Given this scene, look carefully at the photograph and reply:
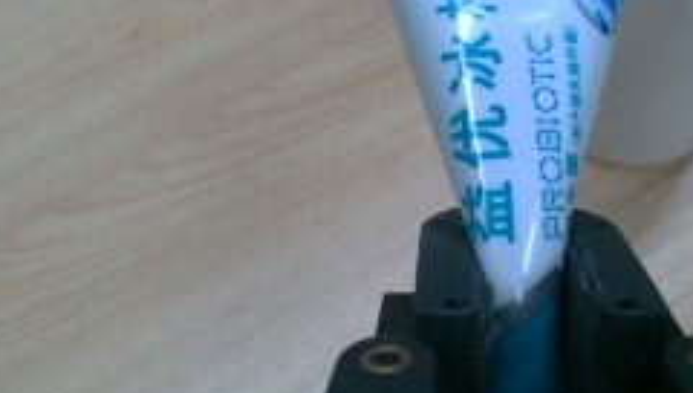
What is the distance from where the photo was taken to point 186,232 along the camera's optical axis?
8.90 inches

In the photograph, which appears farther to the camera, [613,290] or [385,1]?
[385,1]

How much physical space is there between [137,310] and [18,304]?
40 millimetres

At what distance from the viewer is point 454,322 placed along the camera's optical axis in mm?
75

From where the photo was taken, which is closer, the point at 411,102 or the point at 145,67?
the point at 411,102

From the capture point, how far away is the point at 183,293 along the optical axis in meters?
0.218

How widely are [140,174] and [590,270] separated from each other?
0.621 ft

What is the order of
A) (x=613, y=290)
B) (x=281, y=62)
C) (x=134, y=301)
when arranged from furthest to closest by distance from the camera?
(x=281, y=62)
(x=134, y=301)
(x=613, y=290)

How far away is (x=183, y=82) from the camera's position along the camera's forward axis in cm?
24.9

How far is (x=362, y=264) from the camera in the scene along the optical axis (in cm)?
21.2

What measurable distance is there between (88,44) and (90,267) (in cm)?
9.0

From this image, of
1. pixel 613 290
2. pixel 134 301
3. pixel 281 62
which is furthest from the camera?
pixel 281 62

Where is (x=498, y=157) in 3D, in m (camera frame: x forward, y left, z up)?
(0.081, -0.020, 0.005)

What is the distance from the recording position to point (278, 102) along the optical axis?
0.240m

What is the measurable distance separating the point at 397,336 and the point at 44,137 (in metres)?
0.211

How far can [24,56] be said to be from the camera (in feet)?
0.867

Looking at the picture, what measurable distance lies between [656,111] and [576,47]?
0.346 feet

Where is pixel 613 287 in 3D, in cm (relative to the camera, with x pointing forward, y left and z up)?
(7.6, -3.4, -1.2)

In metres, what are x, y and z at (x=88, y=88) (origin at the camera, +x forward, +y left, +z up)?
(0.255, 0.095, 0.040)

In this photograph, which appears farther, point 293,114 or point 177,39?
point 177,39

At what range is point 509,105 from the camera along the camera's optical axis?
79mm

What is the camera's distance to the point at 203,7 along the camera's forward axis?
0.855 feet

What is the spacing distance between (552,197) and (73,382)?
18.3 centimetres
